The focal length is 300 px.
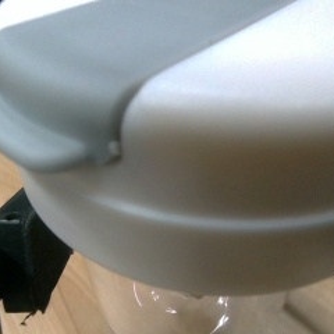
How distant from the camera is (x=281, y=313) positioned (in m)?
0.164

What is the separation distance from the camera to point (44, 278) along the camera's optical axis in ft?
0.244

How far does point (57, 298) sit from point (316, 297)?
148 millimetres

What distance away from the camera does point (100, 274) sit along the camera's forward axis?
0.598 ft

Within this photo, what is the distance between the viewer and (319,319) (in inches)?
6.35

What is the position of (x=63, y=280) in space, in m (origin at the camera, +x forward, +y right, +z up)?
(0.184, -0.064, -0.070)

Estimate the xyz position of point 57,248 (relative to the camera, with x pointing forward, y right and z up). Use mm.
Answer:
(81, -30, -22)

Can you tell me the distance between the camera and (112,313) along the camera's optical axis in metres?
0.165

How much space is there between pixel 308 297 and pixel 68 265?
14.4 cm

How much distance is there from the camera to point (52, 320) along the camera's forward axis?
16.6cm

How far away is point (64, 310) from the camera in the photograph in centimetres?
16.9

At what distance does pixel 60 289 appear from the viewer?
17.9 centimetres

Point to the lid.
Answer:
(227, 126)
